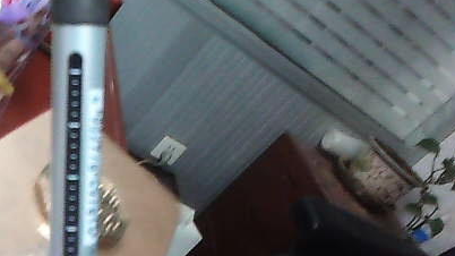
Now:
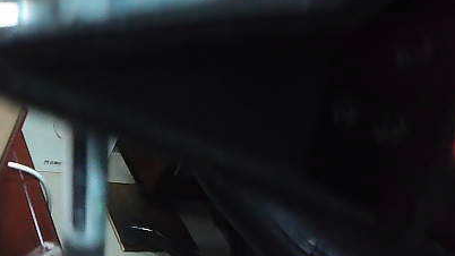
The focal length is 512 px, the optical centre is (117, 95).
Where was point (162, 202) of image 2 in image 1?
out of view
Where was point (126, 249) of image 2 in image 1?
out of view
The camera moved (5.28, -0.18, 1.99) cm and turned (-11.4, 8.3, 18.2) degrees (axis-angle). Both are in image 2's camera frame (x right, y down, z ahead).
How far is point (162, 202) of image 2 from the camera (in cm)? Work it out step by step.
In image 1: out of view, so can't triangulate
Depth by eye ≈ 155.9 cm
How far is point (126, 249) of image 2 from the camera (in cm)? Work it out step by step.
In image 1: out of view, so can't triangulate
Depth by eye ≈ 137.2 cm
